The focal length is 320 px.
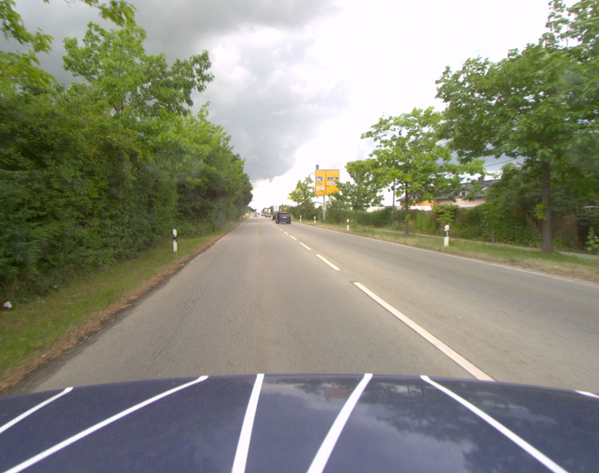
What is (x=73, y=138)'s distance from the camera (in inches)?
231

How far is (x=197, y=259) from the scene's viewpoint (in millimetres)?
11189

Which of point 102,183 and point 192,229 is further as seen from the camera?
point 192,229

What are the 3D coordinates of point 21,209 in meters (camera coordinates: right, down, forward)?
(-4.78, -0.45, 4.91)

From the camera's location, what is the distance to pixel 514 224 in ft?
64.9

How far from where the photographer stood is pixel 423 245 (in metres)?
14.6

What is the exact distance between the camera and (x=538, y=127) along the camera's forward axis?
352 inches

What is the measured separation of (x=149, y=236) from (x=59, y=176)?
20.3ft

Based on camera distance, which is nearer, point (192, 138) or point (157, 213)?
point (192, 138)

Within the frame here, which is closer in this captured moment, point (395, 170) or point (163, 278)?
point (163, 278)

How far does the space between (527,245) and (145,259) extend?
18.9 meters

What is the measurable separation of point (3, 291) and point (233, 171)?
64.3 feet

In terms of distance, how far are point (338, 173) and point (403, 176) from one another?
25.4 meters

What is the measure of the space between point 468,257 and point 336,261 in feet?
15.4

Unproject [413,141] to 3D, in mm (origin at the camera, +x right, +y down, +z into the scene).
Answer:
(7059, -6086, 20921)

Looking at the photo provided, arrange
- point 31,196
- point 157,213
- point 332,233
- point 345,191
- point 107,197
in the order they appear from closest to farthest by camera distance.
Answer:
1. point 31,196
2. point 107,197
3. point 157,213
4. point 332,233
5. point 345,191

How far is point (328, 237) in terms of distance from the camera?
2039cm

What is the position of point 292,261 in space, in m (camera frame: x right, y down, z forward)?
(-0.30, 0.81, 10.52)

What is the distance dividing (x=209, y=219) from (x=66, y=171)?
623 inches

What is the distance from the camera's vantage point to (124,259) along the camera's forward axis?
969 cm

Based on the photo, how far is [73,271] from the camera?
698cm

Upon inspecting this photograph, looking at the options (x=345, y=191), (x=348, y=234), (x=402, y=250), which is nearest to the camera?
(x=402, y=250)

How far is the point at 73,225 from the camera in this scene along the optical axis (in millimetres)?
6577
